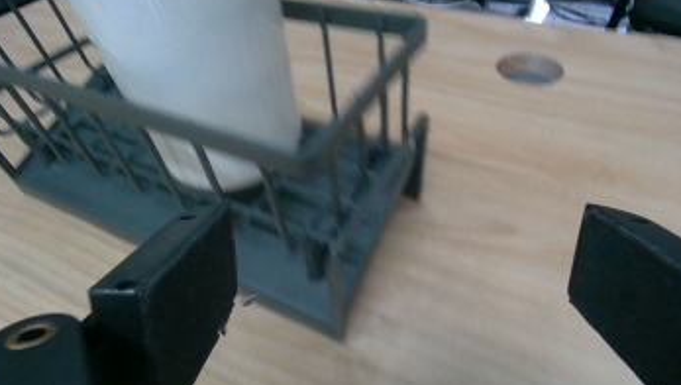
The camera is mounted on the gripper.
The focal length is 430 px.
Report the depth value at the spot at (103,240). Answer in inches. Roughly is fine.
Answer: ~9 inches
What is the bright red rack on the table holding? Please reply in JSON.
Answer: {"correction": "the rack is dark grey-green, not bright red", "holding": "a white, rounded object that looks like a cup"}
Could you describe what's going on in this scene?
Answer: A dark rack with thin bars stands on a light wooden surface, holding a white, rounded object that looks like a cup. Two dark gripper fingers reach in from the lower part of the view, and there is a round hole in the wood further back.
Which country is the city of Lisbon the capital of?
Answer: Portugal
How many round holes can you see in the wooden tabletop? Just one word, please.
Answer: One
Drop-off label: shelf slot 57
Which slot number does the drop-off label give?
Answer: Slot 57
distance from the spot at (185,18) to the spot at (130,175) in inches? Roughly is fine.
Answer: ~5 inches
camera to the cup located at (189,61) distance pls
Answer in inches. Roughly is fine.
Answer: ~6 inches
